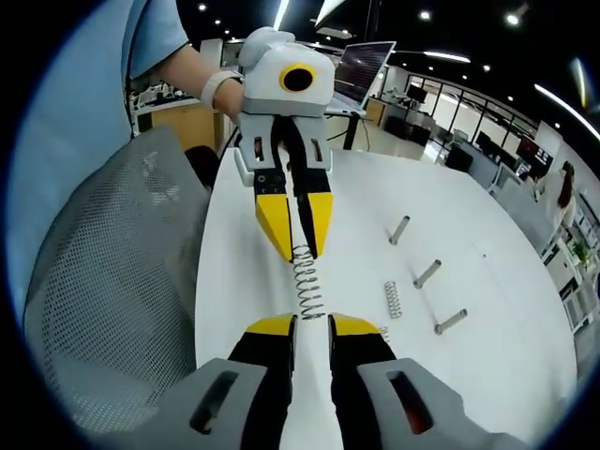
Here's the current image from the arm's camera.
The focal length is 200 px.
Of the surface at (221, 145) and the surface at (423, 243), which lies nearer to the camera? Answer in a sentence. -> Pretty sure it's the surface at (423, 243).
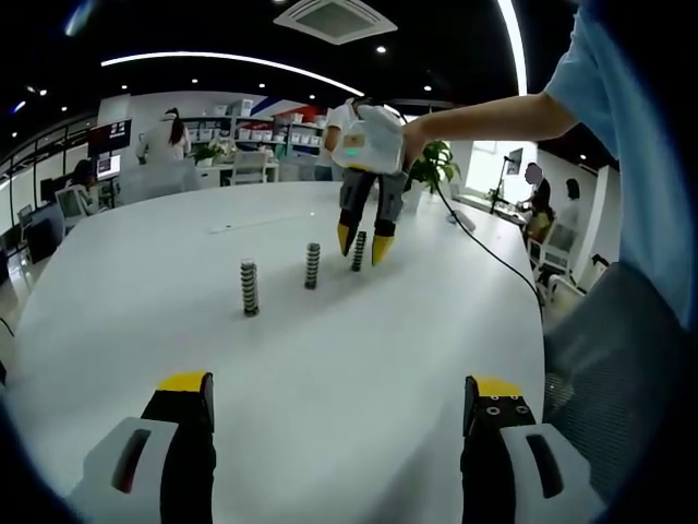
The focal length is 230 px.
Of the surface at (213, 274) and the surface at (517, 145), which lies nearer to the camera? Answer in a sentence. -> Pretty sure it's the surface at (213, 274).
